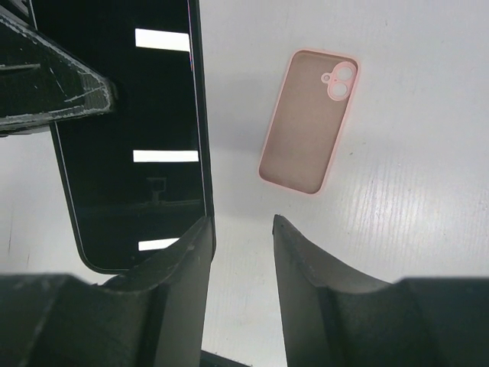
Input: What is the true 3D distance from the phone case located at (318,87) to the black phone located at (134,162)? Use a full sentence.
Output: Measured point to point, the phone case located at (318,87) and the black phone located at (134,162) are 23.8 centimetres apart.
Input: Quick one: is the phone case under 11 centimetres wide?
Output: Yes
Input: How much does the phone case measure along its longest side? Use a full sentence.
Output: In real life, the phone case is about 14.8 centimetres long.
Input: Given the phone case and the black phone, return the one farther from the camera. Use a full sentence.
Output: Of the phone case and the black phone, the one sitting further away is the phone case.
